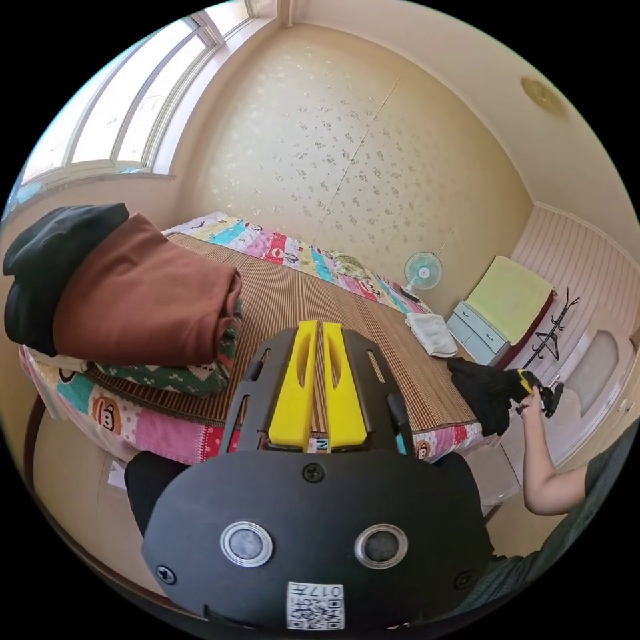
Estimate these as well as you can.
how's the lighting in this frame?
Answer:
Daylight from the window at upper left lights the room well, though the window itself is close to blown out.
Let me know the depth of pixel (469, 269).
Answer:
217cm.
Depth ordering question: pixel (344, 194) in front of pixel (160, 261) relative to the camera? True or false?
Answer:
False.
Tell me how far into the scene the striped mat located at (333, 313) sits, measured from the camera.
Answer:
86cm.
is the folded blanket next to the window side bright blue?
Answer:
No, it's reddish-brown.
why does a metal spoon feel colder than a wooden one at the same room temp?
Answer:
Metal conducts heat away from your hand faster than wood does.
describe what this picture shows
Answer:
A fisheye view of a bedroom, with a gripper in front of a bed that has folded bedding and clothes on it, and a person's arm reaching in from the right.
